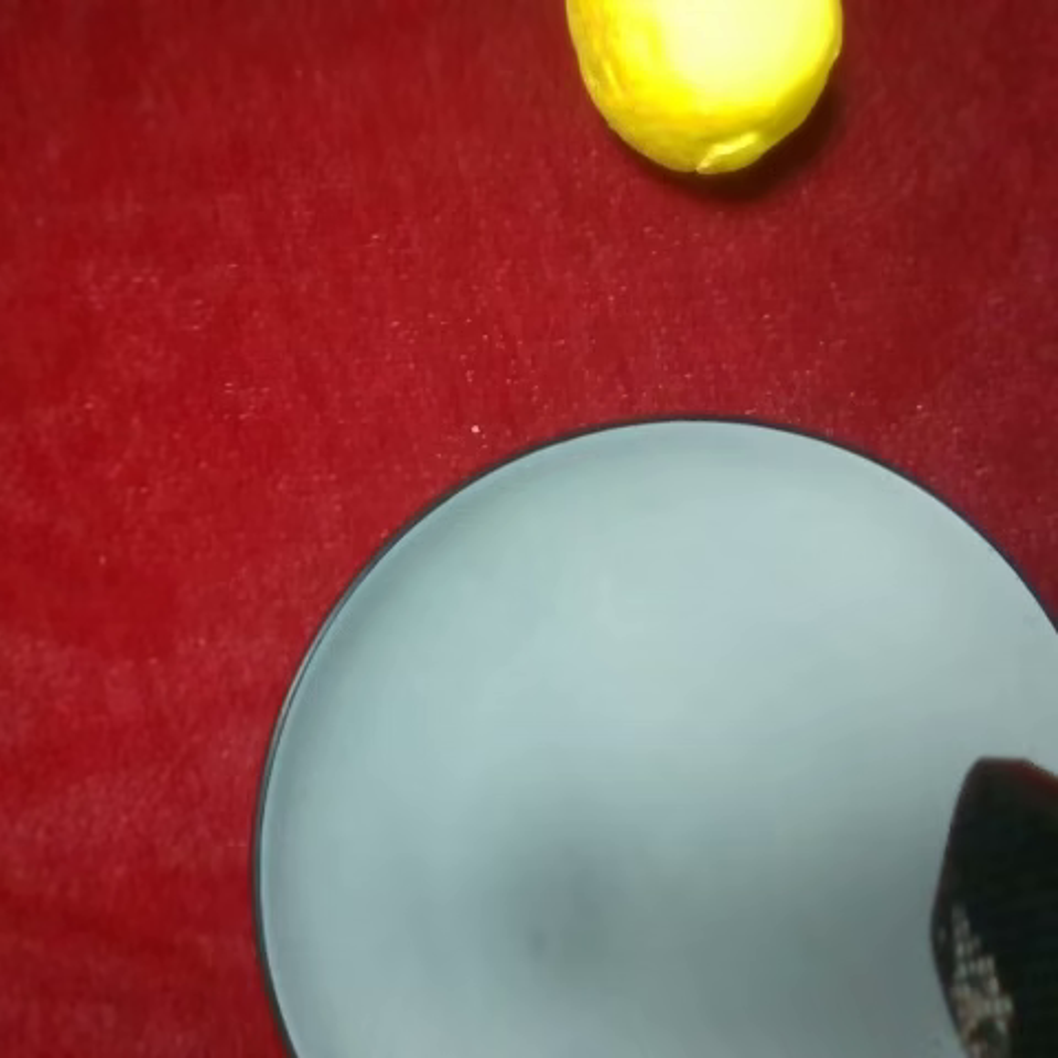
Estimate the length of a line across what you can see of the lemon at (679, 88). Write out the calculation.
Physical size ≈ 6.0 cm
Edges: (587, 88), (823, 88)
Size in the image = 823 − 587 = 236 px
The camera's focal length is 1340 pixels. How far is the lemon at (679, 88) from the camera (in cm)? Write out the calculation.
Depth = focal length × physical size ÷ size in the image = 1340 × 6.0 ÷ 236 = 34.1 cm
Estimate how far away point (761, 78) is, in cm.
33.0
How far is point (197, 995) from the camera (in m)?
0.34
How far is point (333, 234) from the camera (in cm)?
36.9
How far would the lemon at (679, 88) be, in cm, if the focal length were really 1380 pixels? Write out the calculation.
Depth = focal length × physical size ÷ size in the image = 1380 × 6.0 ÷ 236 = 35.1 cm
